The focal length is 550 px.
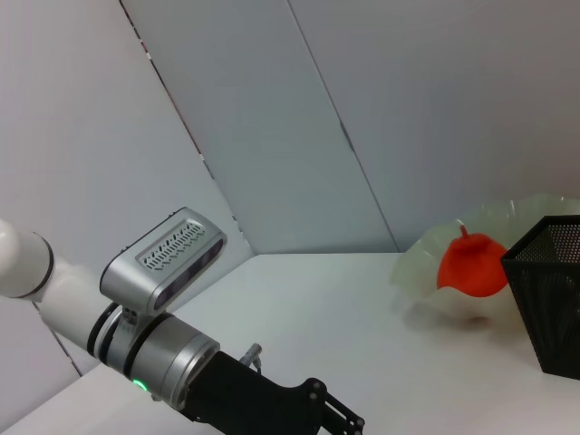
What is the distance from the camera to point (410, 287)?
24.21 inches

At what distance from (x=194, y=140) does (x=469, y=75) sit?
2.049 ft

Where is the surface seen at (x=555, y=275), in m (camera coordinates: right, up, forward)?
(0.188, -0.041, 0.401)

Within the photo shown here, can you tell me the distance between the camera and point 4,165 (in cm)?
90.0

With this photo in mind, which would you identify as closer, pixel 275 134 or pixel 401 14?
pixel 401 14

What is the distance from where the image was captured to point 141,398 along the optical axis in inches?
30.34

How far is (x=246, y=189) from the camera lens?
1.072 metres

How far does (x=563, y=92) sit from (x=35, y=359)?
34.30 inches

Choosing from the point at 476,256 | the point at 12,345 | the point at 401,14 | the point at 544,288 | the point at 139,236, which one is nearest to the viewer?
the point at 544,288

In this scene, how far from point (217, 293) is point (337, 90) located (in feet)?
1.536

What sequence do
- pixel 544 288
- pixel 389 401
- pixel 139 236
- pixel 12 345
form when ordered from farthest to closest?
pixel 139 236 → pixel 12 345 → pixel 389 401 → pixel 544 288

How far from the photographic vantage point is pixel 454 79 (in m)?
0.645

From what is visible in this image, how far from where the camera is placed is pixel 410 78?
0.687 meters

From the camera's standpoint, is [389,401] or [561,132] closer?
[389,401]

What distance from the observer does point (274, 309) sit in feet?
2.788

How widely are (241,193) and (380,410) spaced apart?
648mm

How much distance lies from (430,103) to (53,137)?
638 millimetres

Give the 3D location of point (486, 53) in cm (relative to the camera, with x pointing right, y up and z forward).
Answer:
(20.7, 18.0, 60.3)

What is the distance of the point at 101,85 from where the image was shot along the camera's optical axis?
3.281 ft

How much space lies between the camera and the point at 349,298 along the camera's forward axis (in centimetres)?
76.1

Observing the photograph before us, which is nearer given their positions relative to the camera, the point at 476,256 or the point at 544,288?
the point at 544,288

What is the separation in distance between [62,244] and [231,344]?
372 millimetres

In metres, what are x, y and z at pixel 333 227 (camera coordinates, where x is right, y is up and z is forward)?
(0.064, -0.016, 0.948)
